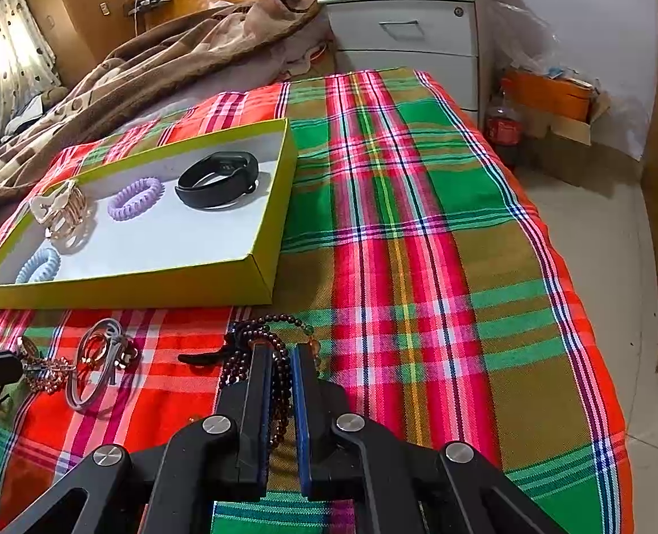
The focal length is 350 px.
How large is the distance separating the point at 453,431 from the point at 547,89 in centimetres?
105.6

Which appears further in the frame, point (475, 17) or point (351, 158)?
point (475, 17)

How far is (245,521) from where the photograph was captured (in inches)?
4.05

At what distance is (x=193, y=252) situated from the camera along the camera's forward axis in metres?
0.21

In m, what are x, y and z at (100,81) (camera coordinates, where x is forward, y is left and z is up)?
(1.002, 0.854, 0.731)

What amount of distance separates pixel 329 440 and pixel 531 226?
16.9 cm

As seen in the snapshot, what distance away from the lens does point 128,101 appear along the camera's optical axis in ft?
1.86

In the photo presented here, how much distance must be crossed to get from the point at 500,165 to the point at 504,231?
0.233 ft

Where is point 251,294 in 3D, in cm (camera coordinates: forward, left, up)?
(16.6, 3.7, -1.3)

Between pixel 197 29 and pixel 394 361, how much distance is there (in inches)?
50.18

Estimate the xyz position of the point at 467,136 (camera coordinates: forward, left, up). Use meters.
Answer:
(0.251, -0.112, 0.102)

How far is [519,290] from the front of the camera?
0.15m

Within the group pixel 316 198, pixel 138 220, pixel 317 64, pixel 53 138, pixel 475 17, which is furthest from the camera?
pixel 317 64

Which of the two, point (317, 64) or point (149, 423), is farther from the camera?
point (317, 64)

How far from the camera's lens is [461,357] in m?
0.14

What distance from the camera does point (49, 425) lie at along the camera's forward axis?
0.13 metres

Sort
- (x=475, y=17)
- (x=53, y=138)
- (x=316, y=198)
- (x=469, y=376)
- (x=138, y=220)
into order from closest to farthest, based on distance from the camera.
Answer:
(x=469, y=376), (x=316, y=198), (x=138, y=220), (x=53, y=138), (x=475, y=17)

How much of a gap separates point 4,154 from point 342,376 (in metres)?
1.32

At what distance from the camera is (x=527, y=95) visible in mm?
820

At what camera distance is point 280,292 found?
178mm

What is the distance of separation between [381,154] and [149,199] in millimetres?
187

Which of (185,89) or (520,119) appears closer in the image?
(185,89)

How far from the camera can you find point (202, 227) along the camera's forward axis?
0.22m
